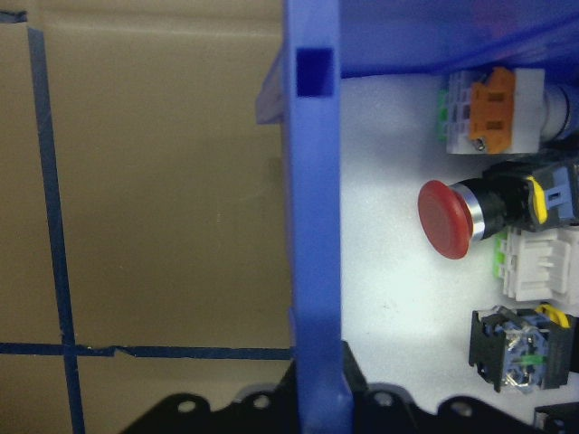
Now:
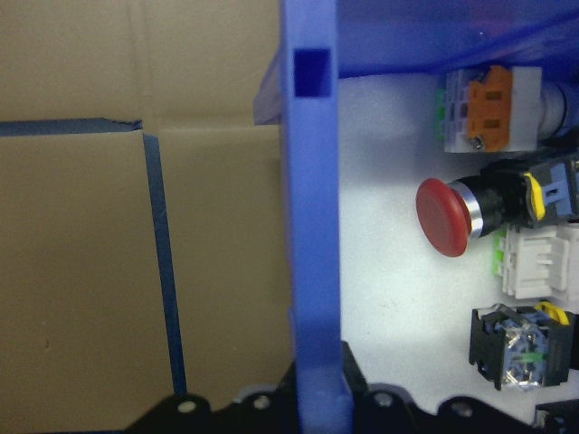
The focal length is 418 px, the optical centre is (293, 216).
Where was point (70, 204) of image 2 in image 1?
out of view
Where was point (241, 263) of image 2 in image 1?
[127, 177]
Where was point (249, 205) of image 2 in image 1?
[136, 115]
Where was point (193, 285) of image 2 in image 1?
[76, 196]
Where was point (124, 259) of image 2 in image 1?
[4, 162]
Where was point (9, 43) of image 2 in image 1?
out of view
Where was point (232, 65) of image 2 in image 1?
out of view
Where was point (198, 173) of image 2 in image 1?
[83, 75]
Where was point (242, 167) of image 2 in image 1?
[129, 73]
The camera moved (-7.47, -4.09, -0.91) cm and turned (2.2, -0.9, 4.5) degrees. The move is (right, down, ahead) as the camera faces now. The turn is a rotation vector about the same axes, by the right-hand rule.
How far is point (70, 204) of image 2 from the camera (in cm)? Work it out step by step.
Match in image 1: out of view, so can't triangulate
Depth by eye ≈ 28.9 cm
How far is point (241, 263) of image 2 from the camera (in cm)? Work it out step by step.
Match in image 1: (127, 177)
Lens distortion: small
Without the rotation = (127, 177) rotated by (-2.2, 0.9, -4.5) degrees = (133, 206)
Parallax in x = 133 - 241 = -108 px
Pixels from centre = 133 - 293 = -160 px
Depth = (focal length × move right - pixels from centre × move ahead) / parallax = (418 × (-7.47) - (-160) × (-0.91)) / (-108) = (-3122.46 - 145.6) / (-108) = -3268.06 / (-108) = 30.3 cm
